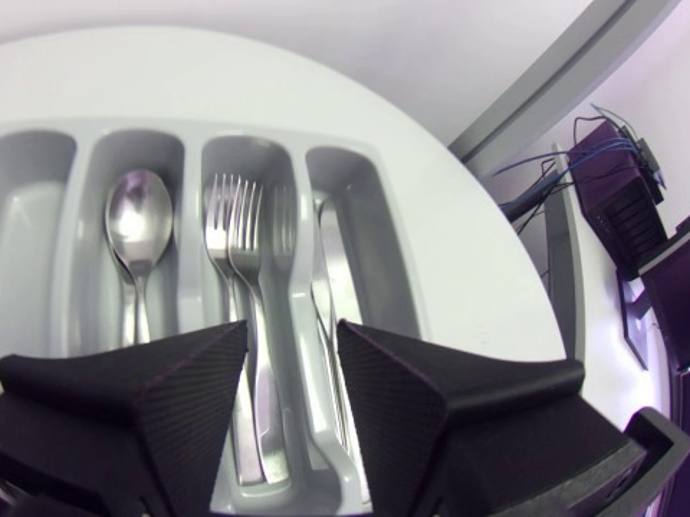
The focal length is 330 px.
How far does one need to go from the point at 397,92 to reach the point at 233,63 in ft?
1.222

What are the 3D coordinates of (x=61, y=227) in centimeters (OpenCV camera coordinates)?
(-13.2, -1.3, 11.0)

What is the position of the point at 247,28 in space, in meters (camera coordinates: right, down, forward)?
(-0.120, -0.312, 0.347)

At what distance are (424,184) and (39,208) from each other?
357 millimetres

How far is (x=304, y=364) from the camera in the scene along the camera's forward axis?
17.8cm

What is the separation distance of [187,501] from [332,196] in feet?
0.756

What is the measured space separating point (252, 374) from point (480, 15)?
0.622 meters

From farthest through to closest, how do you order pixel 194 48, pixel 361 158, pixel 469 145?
pixel 469 145 → pixel 194 48 → pixel 361 158

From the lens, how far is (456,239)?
1.094ft

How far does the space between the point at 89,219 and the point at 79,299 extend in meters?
0.047

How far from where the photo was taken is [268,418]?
16.7cm

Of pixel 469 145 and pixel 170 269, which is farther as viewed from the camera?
pixel 469 145

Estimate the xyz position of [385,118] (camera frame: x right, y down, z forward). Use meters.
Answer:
(0.054, -0.168, 0.369)

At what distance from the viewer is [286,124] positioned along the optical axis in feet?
0.935

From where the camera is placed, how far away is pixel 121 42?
0.232 meters

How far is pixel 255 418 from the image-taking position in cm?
16.4

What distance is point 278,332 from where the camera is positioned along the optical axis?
0.190m

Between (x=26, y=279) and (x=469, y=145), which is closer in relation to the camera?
(x=26, y=279)

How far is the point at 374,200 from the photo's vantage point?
0.229 metres

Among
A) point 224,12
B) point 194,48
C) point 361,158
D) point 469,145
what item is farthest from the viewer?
point 469,145

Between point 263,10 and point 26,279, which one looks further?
point 263,10

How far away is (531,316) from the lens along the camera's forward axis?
355 mm

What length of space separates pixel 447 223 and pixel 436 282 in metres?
0.077
